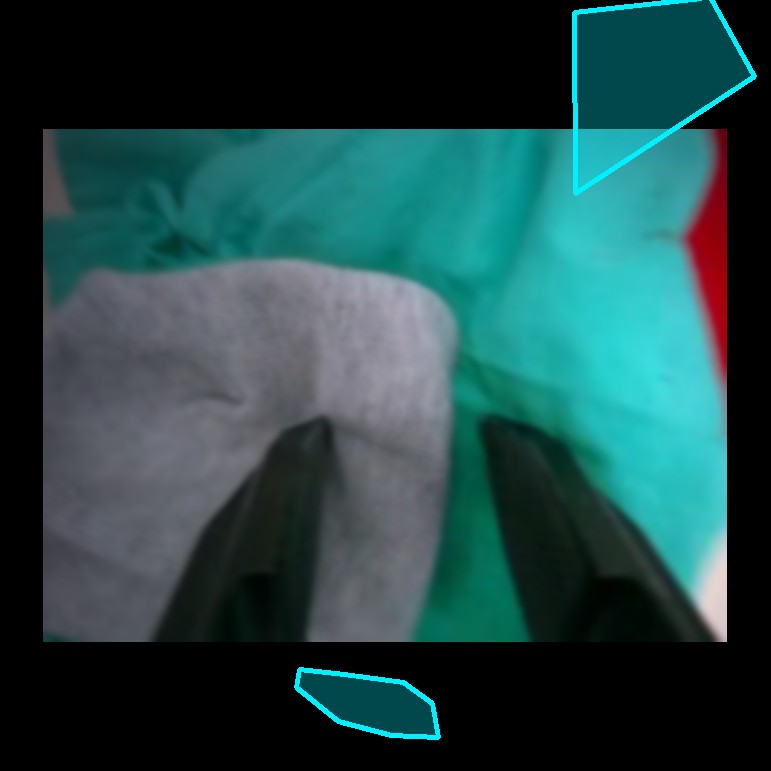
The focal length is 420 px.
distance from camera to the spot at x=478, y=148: 9 centimeters.
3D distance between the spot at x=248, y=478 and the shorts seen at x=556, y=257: 7 centimeters.
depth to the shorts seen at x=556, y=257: 8 centimeters.
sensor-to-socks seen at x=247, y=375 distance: 9 centimeters.
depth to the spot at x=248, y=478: 8 centimeters.
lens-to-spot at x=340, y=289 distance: 9 centimeters.
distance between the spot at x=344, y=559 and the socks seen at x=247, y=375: 5 centimeters.
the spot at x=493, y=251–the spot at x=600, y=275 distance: 2 centimeters.
